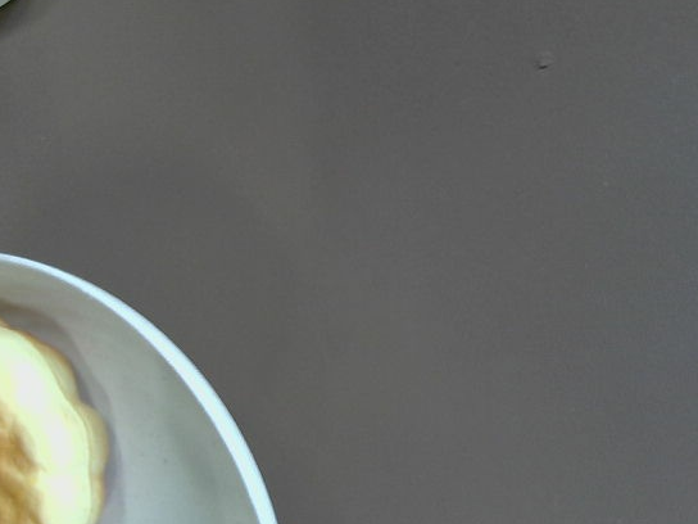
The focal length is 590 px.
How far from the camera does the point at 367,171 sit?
26.9 centimetres

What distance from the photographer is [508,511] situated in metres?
0.25

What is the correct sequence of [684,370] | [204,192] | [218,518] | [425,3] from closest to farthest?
1. [218,518]
2. [684,370]
3. [425,3]
4. [204,192]

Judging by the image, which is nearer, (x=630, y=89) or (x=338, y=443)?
(x=630, y=89)

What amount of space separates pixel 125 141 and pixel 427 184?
0.540ft

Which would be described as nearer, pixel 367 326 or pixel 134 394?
pixel 134 394

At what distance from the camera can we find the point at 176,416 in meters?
0.19

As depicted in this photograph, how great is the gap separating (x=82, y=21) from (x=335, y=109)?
159 mm

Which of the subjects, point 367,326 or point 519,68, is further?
point 367,326

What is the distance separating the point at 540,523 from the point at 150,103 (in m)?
0.27

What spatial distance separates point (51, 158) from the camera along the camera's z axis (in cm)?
32.9

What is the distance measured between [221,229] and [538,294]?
0.15 meters

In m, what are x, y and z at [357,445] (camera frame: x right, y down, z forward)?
(0.004, 0.084, 0.270)

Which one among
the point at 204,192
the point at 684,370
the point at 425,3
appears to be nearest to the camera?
the point at 684,370

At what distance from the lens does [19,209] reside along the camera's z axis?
33.7 cm

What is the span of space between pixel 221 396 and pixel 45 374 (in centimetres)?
11.7

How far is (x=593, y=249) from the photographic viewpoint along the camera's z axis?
0.24m

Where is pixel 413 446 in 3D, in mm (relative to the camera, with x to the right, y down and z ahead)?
(29, 81, 262)

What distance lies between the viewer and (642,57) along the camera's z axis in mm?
232

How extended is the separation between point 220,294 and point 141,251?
0.171 ft

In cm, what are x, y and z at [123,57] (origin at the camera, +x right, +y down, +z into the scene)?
(-11.9, -10.8, 31.3)

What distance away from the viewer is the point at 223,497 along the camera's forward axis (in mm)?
186

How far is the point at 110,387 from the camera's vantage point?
0.19 m
